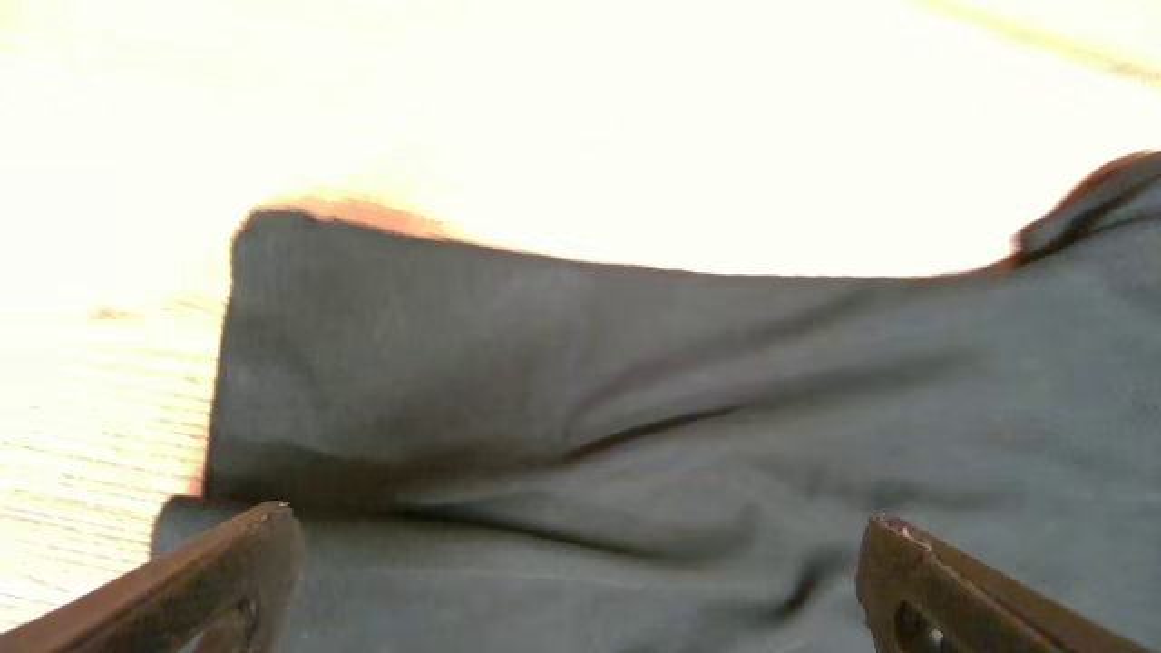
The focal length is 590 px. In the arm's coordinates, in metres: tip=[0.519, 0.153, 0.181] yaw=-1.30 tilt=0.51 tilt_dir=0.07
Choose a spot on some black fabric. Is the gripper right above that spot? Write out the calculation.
Black fabric: at (586, 450)
Going straight down, the gripper lands at: (535, 414)
Offset right in the picture ≈ 0.025 m
Offset up in the picture ≈ -0.017 m
Picture right, in the arm's axes = (cos(yaw), sin(yaw)) = (cos(-1.30), sin(-1.30)) = (0.267, -0.964)
Picture up, in the arm's axes = (-sin(yaw), cos(yaw)) = (0.964, 0.267)
Move = offset right × picture right + offset up × picture up = 0.025 × (0.267, -0.964) + (-0.017) × (0.964, 0.267) = (-0.010, -0.029) m
Goal = tip + move = (0.519, 0.153) + (-0.010, -0.029) = (0.509, 0.124) m
Length of the move = √((-0.010)² + (-0.029)²) = 0.031 m
Lined up (within 0.02 m)? 0.031 ≥ 0.02, so no
